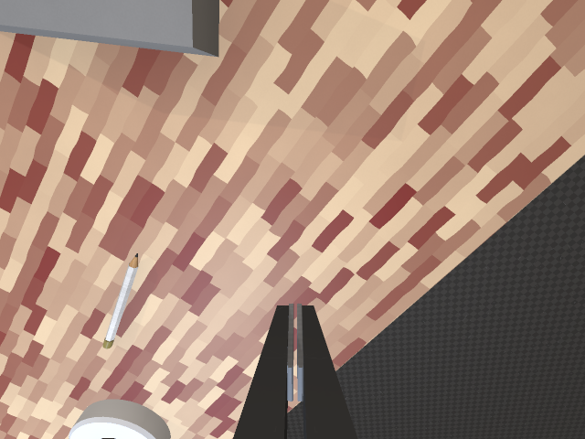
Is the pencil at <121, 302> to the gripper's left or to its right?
Confirmed: left.
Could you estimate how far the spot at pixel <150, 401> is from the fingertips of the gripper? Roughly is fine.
It's 27 centimetres.
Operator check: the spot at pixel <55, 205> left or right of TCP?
Left, I think.
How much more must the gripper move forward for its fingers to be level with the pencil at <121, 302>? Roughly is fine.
11 centimetres from the fingertips.
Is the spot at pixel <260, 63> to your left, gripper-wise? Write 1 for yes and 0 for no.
1
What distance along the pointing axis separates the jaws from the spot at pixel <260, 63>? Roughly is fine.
Something like 11 centimetres.
